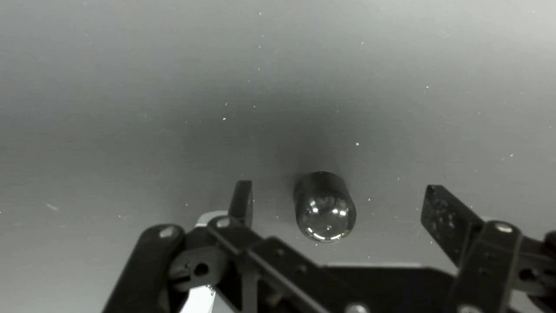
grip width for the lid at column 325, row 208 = 1.9 inches
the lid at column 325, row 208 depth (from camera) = 10.3 inches
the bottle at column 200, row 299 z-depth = 10.9 inches
